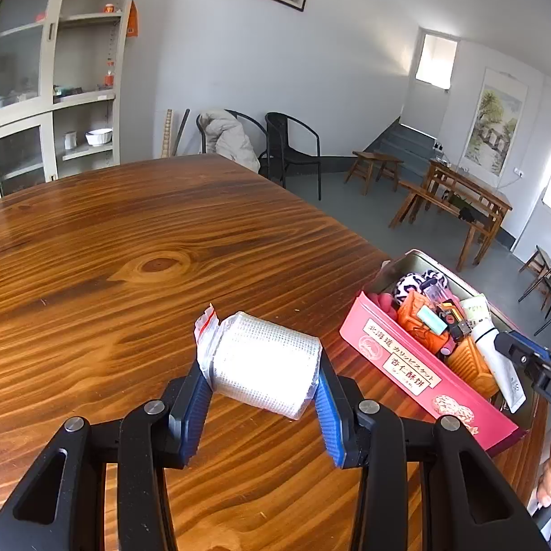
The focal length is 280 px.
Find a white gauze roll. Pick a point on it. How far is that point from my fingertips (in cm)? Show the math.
Where the fingertips would meet: at (261, 354), depth ~ 13.1 cm
White gauze roll: at (264, 369), depth ~ 9.5 cm
Forward = object depth - fingertip depth = 9.5 - 13.1 = -3.6 cm
Right of the fingertips ~ 0.1 cm
Down from the fingertips ~ -0.4 cm
Total distance = sqrt(forward**2 + right**2 + down**2) = sqrt((-3.6)**2 + 0.1**2 + (-0.4)**2) = 3.6 cm
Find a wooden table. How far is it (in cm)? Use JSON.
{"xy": [77, 281], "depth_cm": 27.8}
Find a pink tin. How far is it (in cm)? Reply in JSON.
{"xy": [415, 371], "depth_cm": 22.0}
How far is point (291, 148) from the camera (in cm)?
239.0
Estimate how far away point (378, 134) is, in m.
3.460
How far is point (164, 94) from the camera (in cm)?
153.1
